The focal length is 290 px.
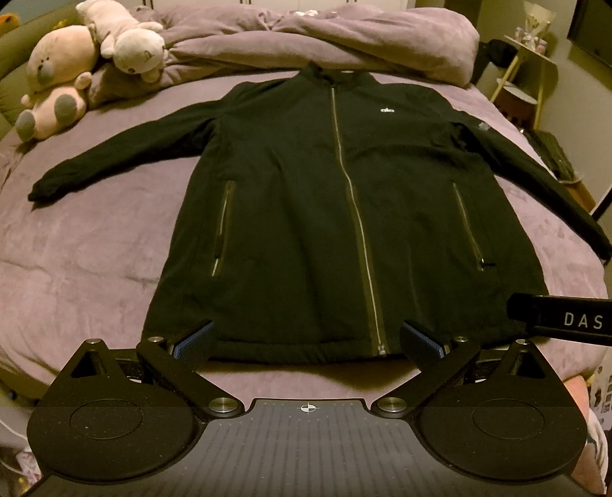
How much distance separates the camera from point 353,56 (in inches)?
27.40

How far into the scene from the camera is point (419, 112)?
1.740ft

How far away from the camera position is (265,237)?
0.327m

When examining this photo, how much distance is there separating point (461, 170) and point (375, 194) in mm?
195

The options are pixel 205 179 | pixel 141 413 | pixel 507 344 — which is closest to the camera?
pixel 141 413

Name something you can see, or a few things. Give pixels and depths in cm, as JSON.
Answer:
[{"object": "bunched duvet", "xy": [344, 42], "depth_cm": 67.0}, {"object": "purple bed", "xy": [84, 245], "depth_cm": 33.3}]

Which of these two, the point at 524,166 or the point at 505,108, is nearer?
the point at 524,166

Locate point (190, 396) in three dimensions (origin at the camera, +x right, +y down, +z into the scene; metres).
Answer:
(-0.029, 0.036, 0.058)

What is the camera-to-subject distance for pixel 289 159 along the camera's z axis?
0.422 m

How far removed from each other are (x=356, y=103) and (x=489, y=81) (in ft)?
6.847

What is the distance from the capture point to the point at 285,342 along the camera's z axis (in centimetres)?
26.3

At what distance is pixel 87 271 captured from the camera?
306 millimetres

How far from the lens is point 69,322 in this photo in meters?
0.260

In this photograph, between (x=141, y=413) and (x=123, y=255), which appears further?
(x=123, y=255)

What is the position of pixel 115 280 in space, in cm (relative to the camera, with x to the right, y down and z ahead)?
(-24.6, 4.0, 30.2)

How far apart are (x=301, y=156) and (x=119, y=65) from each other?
675 mm

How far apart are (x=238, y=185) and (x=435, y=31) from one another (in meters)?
0.772

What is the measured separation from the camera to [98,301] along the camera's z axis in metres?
0.282
